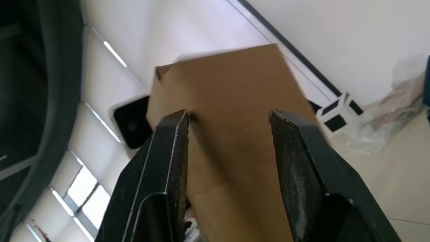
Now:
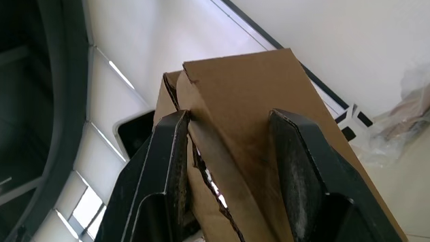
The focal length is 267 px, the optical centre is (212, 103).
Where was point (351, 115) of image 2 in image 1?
[343, 104]
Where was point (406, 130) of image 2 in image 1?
[394, 119]
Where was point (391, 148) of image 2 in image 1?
[379, 137]
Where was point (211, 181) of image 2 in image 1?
moved
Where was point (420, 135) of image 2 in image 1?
[406, 125]
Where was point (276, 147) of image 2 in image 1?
on the gripper
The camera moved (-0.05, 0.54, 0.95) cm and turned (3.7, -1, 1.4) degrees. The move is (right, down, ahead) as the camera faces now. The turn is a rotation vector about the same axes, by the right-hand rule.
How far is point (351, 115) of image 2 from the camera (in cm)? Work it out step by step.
Match in image 1: (343, 104)
Lens distortion: small
Corrected for the turn = (343, 104) rotated by (-3.7, 1, -1.4) degrees = (349, 118)
Shift in y = 118 - 115 = 3 px, too small to triangulate
Depth: about 66.8 cm
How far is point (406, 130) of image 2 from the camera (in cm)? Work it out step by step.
Match in image 1: (394, 119)
Lens distortion: too large to triangulate
Depth: about 52.0 cm
